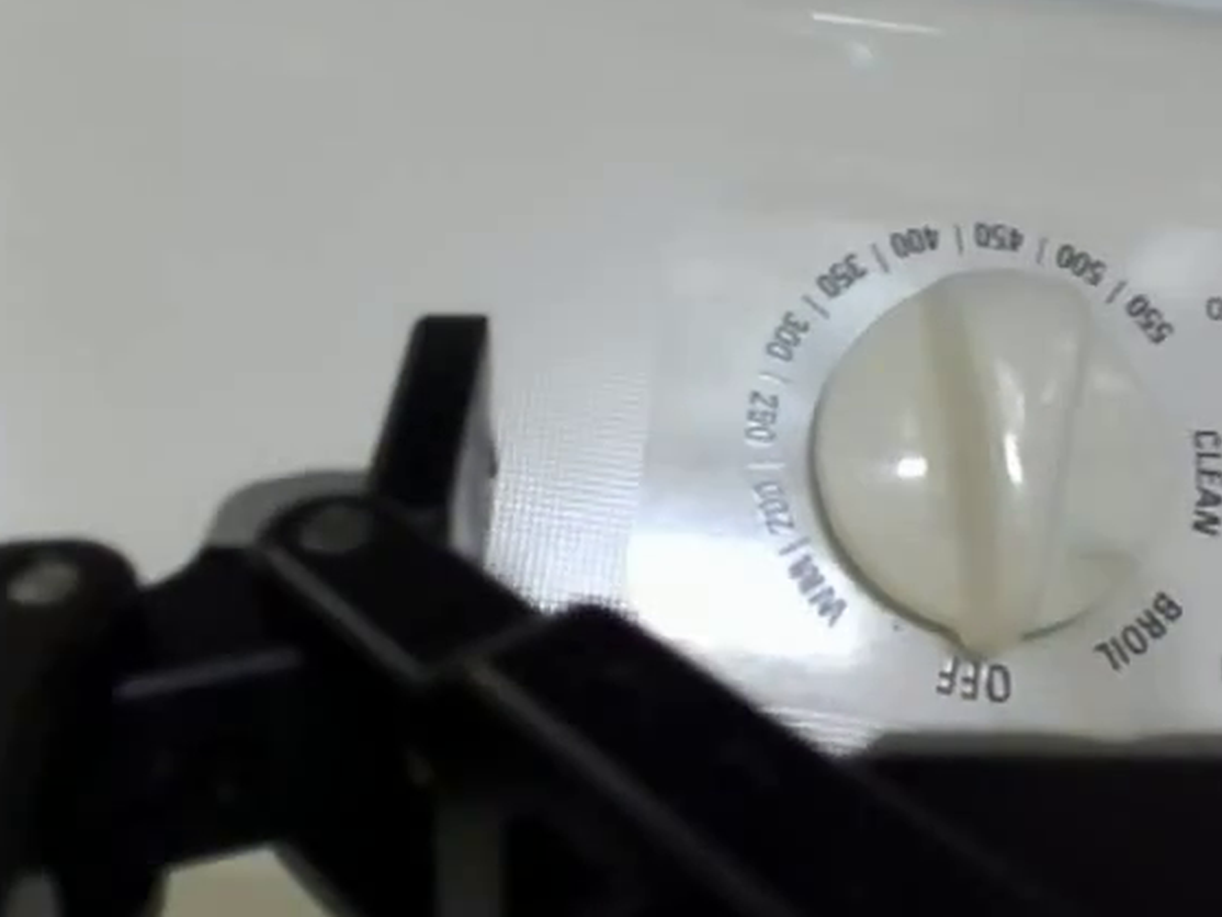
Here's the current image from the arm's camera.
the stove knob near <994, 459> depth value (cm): 23.1
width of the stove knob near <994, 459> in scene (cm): 5.4
